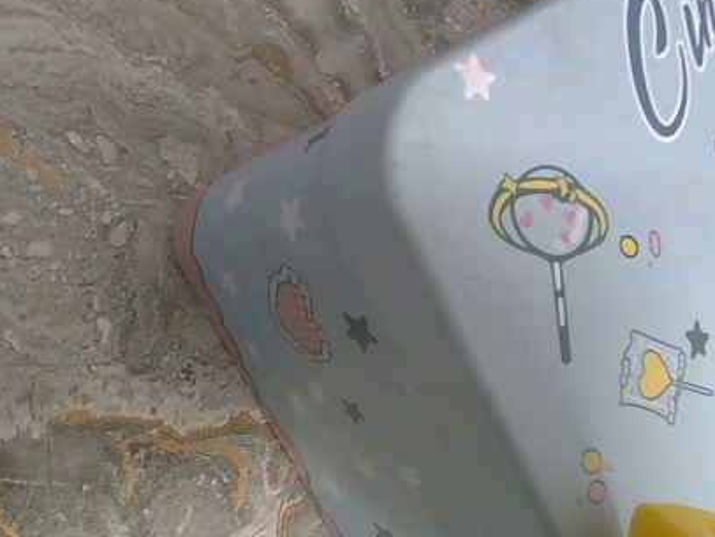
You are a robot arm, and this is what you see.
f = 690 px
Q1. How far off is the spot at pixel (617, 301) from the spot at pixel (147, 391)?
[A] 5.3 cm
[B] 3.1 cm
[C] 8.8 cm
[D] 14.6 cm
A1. [C]

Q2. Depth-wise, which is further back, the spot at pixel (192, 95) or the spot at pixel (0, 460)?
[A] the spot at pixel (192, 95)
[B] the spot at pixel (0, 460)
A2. [A]

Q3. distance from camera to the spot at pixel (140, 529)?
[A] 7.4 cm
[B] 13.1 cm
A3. [B]

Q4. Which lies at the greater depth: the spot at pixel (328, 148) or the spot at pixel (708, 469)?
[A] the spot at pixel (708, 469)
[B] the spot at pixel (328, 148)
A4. [A]

